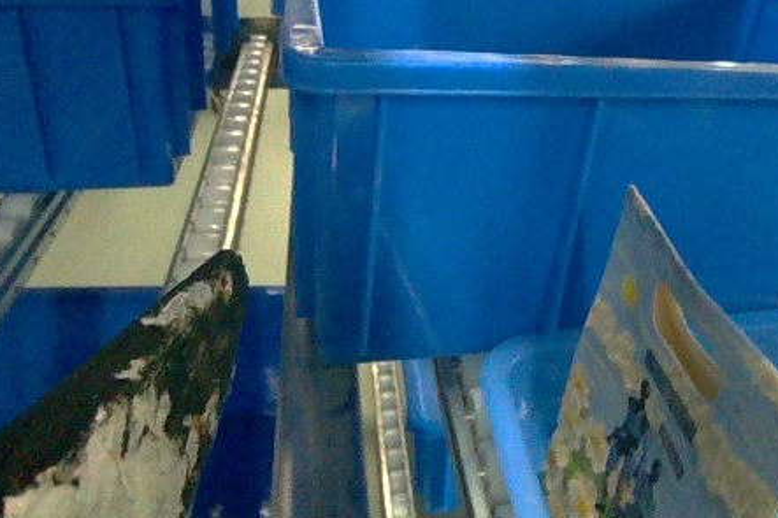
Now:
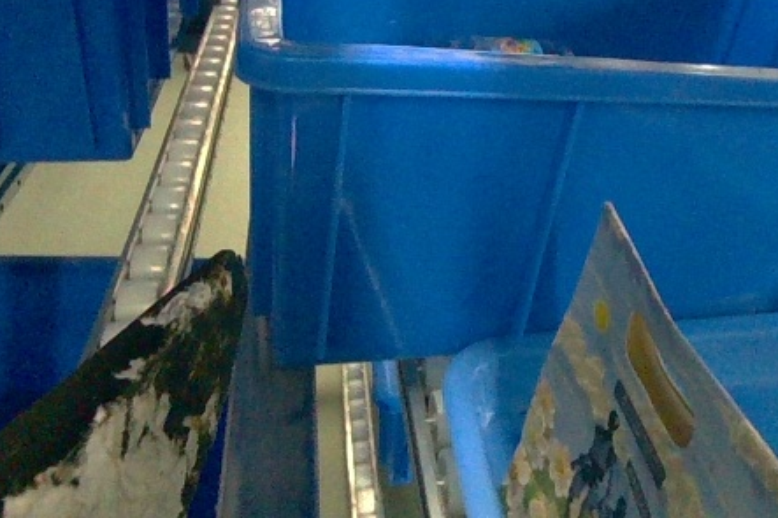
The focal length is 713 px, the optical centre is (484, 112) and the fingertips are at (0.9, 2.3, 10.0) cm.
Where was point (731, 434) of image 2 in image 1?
[753, 375]
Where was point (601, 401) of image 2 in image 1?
[633, 373]
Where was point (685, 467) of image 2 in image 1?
[714, 417]
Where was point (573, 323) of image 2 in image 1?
[603, 304]
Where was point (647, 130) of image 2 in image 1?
[667, 126]
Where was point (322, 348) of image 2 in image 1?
[364, 345]
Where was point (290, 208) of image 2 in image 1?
[333, 207]
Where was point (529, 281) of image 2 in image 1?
[559, 277]
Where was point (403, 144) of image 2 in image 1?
[437, 143]
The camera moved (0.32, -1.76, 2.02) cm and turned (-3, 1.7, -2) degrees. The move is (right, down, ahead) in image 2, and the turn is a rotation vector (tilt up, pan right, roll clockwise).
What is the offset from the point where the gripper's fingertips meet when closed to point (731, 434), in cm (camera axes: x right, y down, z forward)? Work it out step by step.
In image 1: (753, 375)
Lens distortion: small
With the camera's turn undone = (753, 375) rotated by (3, -1.7, 2) degrees = (716, 339)
Shift in y = 339 - 434 = -95 px
Pixels from centre = 339 - 112 = 227 px
Depth = (focal length × move down - pixels from centre × move ahead) / shift = (713 × (-1.76) - 227 × 2.02) / (-95) = (-1254.88 - 458.54) / (-95) = -1713.42 / (-95) = 18.0 cm
Right of the camera = (x - centre x) × depth / focal length = (731 - 484) × 18.0 / 713 = 6.2 cm
Down from the camera = (y - centre y) × depth / focal length = (434 - 112) × 18.0 / 713 = 8.1 cm
From the fingertips = (right, down, depth) - fingertips = (6.2, 8.1, 18.0) - (0.9, 2.3, 10.0) = (5.3, 5.8, 8.0) cm
Would the fingertips close on that exact spot? no
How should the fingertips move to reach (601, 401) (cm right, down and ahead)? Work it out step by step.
In image 1: (633, 373)
Lens distortion: small
With the camera's turn undone = (633, 373) rotated by (3, -1.7, 2) degrees = (600, 335)
Shift in y = 335 - 401 = -66 px
Pixels from centre = 335 - 112 = 223 px
Depth = (focal length × move down - pixels from centre × move ahead) / shift = (713 × (-1.76) - 223 × 2.02) / (-66) = (-1254.88 - 450.46) / (-66) = -1705.34 / (-66) = 25.8 cm
Right of the camera ≈ 4.3 cm
Down from the camera ≈ 10.6 cm
From the fingertips = (right, down, depth) - fingertips = (4.3, 10.6, 25.8) - (0.9, 2.3, 10.0) = (3.4, 8.3, 15.8) cm
Would the fingertips close on that exact spot? no
